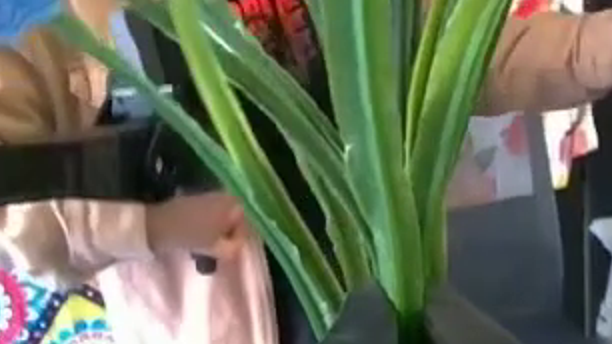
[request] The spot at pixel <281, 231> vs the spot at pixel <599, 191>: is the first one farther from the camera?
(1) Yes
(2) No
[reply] (2) No
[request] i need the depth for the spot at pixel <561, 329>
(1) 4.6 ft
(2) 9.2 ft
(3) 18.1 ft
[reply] (1) 4.6 ft
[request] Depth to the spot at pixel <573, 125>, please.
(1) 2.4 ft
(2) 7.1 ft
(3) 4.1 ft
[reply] (2) 7.1 ft
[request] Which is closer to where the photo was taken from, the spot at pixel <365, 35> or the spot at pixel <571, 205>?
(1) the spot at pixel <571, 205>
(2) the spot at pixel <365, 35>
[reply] (2) the spot at pixel <365, 35>
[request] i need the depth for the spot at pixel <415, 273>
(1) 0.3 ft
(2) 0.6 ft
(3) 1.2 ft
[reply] (1) 0.3 ft
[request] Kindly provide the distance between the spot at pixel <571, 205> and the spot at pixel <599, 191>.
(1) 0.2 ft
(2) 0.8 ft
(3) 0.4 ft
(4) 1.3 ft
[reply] (3) 0.4 ft
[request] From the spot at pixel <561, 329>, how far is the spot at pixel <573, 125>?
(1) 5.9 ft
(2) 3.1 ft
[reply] (2) 3.1 ft
